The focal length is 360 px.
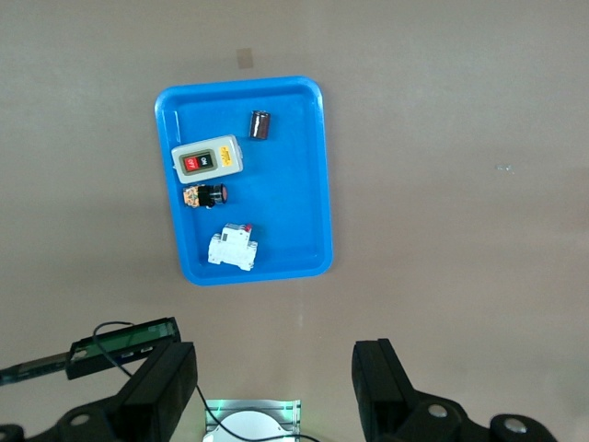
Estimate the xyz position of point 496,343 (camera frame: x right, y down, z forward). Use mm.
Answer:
(396, 237, 704)

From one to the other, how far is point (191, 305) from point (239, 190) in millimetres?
238

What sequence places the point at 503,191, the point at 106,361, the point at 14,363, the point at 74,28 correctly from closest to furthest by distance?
the point at 106,361 → the point at 74,28 → the point at 503,191 → the point at 14,363

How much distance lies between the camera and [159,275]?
0.651 metres

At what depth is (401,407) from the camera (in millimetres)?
143

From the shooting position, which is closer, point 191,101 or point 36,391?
point 191,101

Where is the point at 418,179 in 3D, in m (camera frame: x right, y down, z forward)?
(0.210, -0.080, 0.620)

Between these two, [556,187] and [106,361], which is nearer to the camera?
[106,361]

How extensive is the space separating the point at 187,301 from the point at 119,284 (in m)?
0.127

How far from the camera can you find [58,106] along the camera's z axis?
57.6cm

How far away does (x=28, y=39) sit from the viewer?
0.551 metres

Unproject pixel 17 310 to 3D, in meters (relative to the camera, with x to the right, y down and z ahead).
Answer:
(-0.522, 0.160, 0.660)

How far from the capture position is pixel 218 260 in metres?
0.610

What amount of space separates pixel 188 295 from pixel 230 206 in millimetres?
188

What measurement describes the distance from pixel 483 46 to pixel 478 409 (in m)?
0.699

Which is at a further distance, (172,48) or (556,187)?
(556,187)

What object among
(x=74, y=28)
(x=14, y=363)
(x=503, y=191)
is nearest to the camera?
(x=74, y=28)

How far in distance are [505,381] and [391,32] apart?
0.705 metres

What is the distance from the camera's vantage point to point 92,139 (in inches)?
23.21

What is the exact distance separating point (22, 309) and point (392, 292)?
693 millimetres

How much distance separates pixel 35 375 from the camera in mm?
433

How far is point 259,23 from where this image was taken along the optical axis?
1.816 ft

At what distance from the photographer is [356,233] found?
25.22 inches
